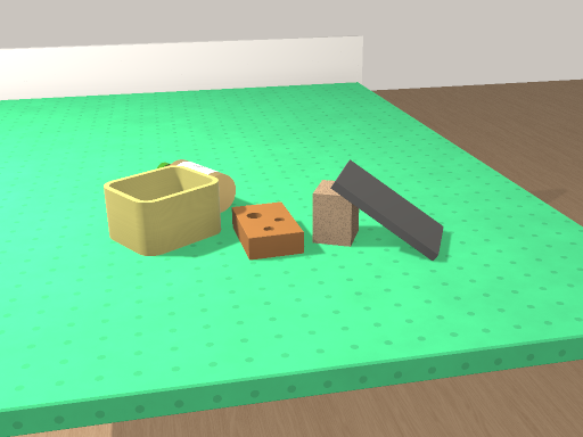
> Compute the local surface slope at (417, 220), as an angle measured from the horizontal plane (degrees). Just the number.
33
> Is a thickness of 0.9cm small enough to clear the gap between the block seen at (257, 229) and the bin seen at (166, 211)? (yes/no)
yes
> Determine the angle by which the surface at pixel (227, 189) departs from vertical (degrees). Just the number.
0
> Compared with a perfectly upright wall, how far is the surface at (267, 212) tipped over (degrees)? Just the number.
89
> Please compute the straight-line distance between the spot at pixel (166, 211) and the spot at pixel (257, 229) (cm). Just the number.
11.6
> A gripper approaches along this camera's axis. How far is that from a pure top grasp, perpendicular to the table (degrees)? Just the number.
68
